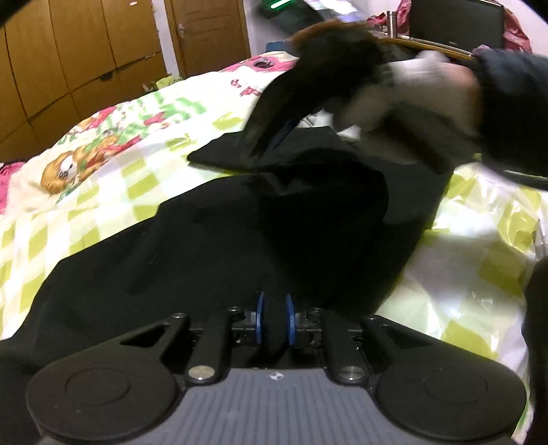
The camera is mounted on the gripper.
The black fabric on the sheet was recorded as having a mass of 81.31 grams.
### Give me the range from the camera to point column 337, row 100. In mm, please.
145 mm

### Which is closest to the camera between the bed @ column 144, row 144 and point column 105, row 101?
The bed @ column 144, row 144

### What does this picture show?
A black gripper faces a piece of black fabric spread on a patterned sheet, with another dark device blurred at the upper right.

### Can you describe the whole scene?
Black fabric lies across a pale sheet with yellow checks and a colourful printed pattern. A black gripper reaches in from the bottom, and a blurred dark device comes in from the upper right. Brown wooden panels and doors stand in the background.

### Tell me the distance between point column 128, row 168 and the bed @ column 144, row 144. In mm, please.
67 mm

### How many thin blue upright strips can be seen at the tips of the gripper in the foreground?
Two blue strips.

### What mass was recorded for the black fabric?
The recorded mass of the black fabric is 81.31 grams.

